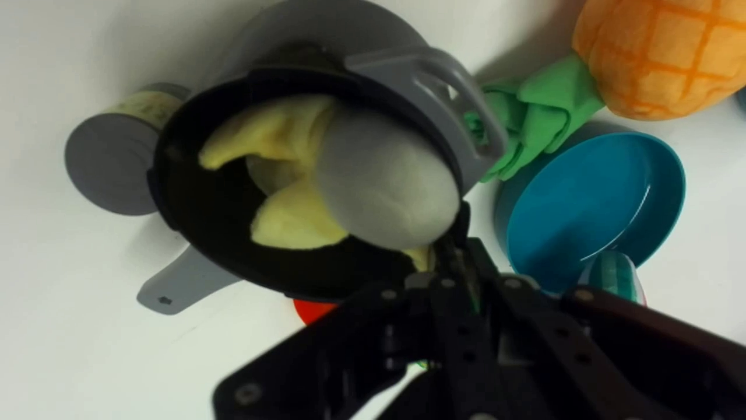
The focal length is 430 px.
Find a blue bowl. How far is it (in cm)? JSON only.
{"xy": [594, 198], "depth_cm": 28.3}
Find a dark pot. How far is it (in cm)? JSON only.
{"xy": [199, 204], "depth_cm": 16.5}
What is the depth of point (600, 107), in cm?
21.8
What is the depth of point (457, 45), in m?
0.227
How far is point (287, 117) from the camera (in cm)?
14.9
